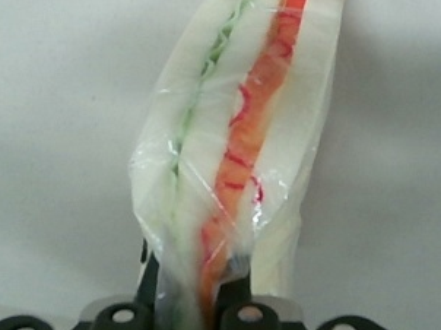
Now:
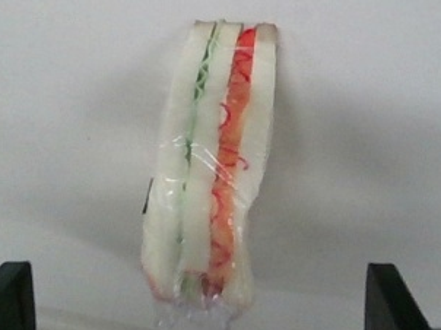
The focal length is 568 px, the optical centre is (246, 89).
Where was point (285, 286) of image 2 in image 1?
[370, 288]
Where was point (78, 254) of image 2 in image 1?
[92, 251]
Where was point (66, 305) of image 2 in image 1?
[83, 315]
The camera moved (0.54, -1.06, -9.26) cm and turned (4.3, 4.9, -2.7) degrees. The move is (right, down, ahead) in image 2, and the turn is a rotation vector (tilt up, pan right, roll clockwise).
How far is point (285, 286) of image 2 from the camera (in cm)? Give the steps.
Same point in image 1: (370, 288)
Lens distortion: small
Without the rotation = (370, 288) rotated by (-4.3, -4.9, 2.7) degrees = (312, 339)
Shift in y = 339 − 286 = 53 px
Pixels from centre = 339 − 89 = 250 px
Depth = (focal length × move down − pixels from centre × move ahead) / shift = (568 × (-1.06) − 250 × (-9.26)) / 53 = (-602.08 − (-2315)) / 53 = 1712.92 / 53 = 32.3 cm
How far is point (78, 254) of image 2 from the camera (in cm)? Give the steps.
Same point in image 1: (92, 251)
Lens distortion: small
Without the rotation = (92, 251) rotated by (-4.3, -4.9, 2.7) degrees = (25, 294)
Shift in x = 25 − 78 = -53 px
Pixels from centre = 25 − 246 = -221 px
Depth = (focal length × move right − pixels from centre × move ahead) / shift = (568 × 0.54 − (-221) × (-9.26)) / (-53) = (306.72 − 2046.46) / (-53) = -1739.74 / (-53) = 32.8 cm
